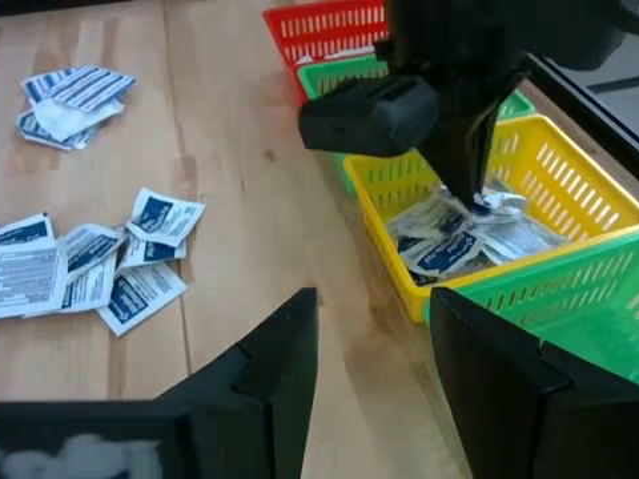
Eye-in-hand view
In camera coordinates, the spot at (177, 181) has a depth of 354mm.
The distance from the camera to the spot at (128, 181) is 357mm.
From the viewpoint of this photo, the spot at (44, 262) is 291mm away.
